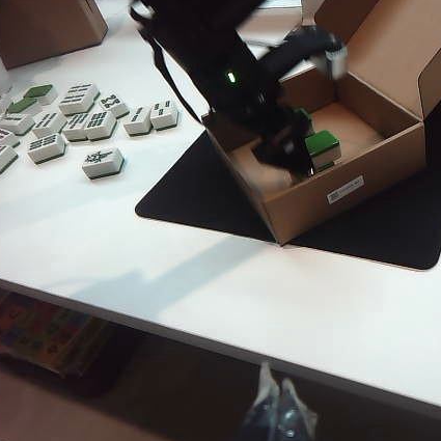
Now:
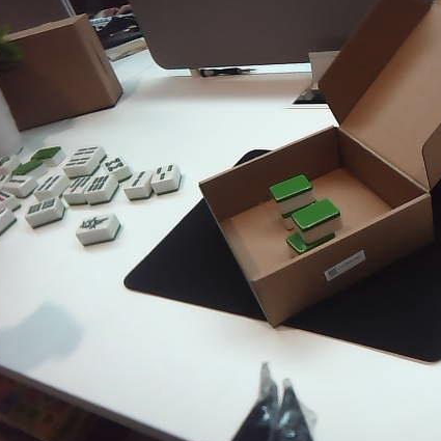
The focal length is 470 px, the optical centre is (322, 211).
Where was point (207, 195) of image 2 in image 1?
[209, 128]
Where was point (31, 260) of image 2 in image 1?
[39, 193]
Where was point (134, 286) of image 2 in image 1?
[145, 214]
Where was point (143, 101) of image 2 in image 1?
[129, 38]
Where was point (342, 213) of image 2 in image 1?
[341, 143]
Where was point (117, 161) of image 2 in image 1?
[113, 98]
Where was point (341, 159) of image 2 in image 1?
[336, 93]
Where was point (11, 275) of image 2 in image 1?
[22, 207]
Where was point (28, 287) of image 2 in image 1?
[40, 218]
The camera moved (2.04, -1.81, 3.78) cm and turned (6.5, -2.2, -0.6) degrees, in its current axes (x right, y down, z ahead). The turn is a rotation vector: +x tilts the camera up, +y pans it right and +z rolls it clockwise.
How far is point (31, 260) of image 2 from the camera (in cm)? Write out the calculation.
In image 1: (39, 193)
Lens distortion: small
With the camera's turn undone = (39, 193) rotated by (-6.5, 2.2, 0.6) degrees = (63, 243)
Disparity in x = 63 - 31 = 32 px
Pixels from centre = 63 - 322 = -259 px
Depth = (focal length · move right - pixels from centre · move ahead) / disparity = (470 · 2.04 - (-259) · 3.78) / 32 = (958.8 - (-979.02)) / 32 = 1937.82 / 32 = 60.6 cm
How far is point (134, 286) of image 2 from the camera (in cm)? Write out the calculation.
In image 1: (145, 214)
Lens distortion: small
With the camera's turn undone = (145, 214) rotated by (-6.5, 2.2, 0.6) degrees = (164, 265)
Disparity in x = 164 - 134 = 30 px
Pixels from centre = 164 - 322 = -158 px
Depth = (focal length · move right - pixels from centre · move ahead) / disparity = (470 · 2.04 - (-158) · 3.78) / 30 = (958.8 - (-597.24)) / 30 = 1556.04 / 30 = 51.9 cm
